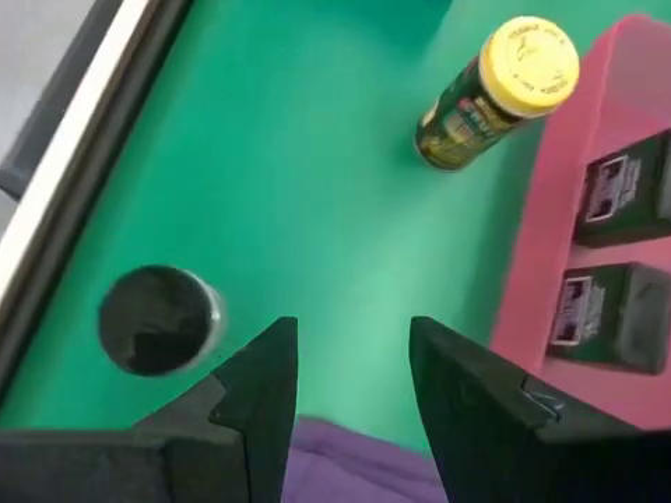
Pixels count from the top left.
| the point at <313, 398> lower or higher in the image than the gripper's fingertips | Lower. |
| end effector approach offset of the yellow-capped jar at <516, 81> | 13.9 centimetres. |
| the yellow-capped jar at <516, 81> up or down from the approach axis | Up. |
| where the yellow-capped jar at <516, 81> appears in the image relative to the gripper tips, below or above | Above. |
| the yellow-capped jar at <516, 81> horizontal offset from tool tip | 8.8 centimetres to the right. |
